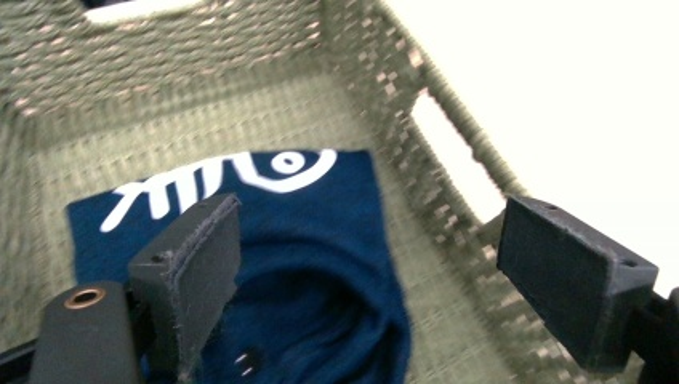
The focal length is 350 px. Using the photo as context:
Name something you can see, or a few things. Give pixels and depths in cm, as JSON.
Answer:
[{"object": "basket", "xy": [447, 184], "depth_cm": 23.2}, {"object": "dark blue shirt", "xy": [321, 264], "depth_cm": 22.7}]

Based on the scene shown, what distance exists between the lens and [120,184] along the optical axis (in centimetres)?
26.6

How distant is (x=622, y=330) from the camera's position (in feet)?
0.23

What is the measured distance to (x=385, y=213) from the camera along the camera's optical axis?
0.872ft

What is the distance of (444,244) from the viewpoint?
252mm

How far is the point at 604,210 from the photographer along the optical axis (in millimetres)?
293

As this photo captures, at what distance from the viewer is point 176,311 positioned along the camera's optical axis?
6.9 cm

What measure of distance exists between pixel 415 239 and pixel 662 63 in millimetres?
352

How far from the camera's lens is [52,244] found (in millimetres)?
245

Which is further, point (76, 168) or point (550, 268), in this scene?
point (76, 168)

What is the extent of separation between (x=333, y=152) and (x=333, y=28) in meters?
0.12

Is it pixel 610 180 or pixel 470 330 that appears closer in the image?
pixel 470 330

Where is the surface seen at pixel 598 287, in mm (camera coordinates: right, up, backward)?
(53, -20, -71)

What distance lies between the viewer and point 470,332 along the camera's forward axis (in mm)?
234

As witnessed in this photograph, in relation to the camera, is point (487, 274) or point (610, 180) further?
point (610, 180)

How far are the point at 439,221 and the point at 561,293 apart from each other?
0.559ft

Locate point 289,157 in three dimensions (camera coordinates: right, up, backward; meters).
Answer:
(-0.040, 0.027, -0.273)

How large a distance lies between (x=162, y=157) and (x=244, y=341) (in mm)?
159
